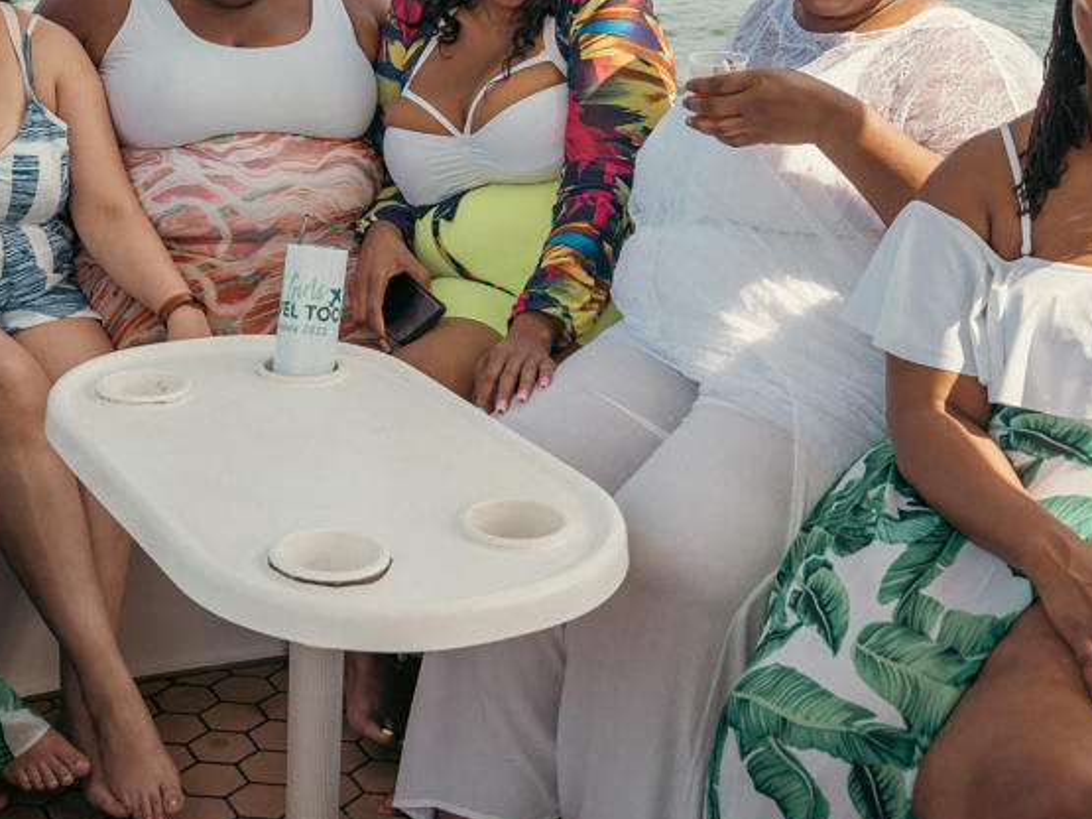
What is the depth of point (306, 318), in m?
2.064
